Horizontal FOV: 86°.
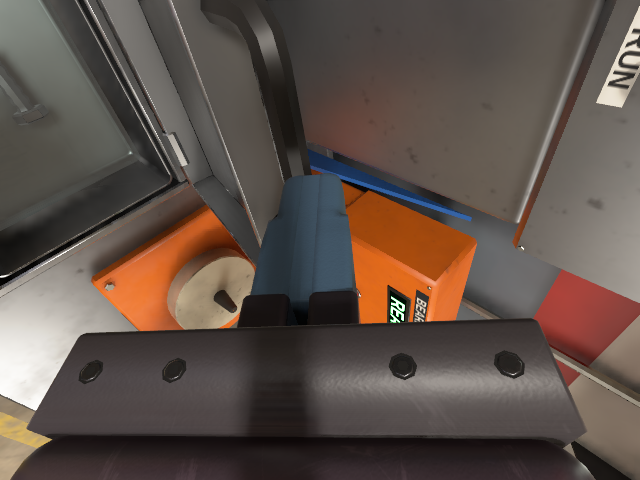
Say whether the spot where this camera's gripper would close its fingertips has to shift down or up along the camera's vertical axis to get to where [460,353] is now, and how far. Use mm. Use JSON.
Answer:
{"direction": "down", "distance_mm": 30}

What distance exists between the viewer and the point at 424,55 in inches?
11.28

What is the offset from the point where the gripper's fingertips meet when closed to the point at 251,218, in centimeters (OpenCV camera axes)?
(-4.2, -0.3, 7.8)

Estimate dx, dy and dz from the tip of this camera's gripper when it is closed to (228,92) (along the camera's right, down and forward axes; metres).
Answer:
(-0.043, -0.059, 0.028)

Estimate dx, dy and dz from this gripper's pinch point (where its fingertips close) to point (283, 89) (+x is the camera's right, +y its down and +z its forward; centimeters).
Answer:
(-1.3, -4.5, -0.7)

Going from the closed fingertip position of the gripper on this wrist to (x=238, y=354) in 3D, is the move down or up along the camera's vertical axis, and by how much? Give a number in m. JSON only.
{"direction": "down", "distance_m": 0.032}

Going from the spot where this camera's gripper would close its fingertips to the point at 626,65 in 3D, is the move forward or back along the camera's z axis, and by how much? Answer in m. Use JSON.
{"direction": "forward", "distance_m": 0.056}

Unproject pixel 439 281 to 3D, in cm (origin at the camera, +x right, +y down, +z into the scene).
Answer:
(15.4, 5.4, 43.9)

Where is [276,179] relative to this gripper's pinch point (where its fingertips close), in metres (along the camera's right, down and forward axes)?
(-0.026, -0.026, 0.072)

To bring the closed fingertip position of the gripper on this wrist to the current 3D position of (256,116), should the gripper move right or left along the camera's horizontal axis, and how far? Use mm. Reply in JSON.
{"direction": "left", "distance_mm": 32}

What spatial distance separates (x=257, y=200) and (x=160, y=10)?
0.166 m

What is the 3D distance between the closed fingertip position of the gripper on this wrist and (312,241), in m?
0.038

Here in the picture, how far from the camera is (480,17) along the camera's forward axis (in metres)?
0.241

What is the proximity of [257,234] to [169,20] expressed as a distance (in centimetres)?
16.5

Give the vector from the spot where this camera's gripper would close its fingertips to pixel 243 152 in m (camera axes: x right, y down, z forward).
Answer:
(-0.040, -0.037, 0.050)

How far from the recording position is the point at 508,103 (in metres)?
0.262

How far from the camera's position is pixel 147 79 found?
1.030 feet

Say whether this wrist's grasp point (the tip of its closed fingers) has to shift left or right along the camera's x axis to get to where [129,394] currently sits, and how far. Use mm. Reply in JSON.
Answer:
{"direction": "left", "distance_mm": 35}

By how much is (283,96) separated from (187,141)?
0.277m

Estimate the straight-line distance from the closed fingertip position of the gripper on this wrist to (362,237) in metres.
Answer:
0.382
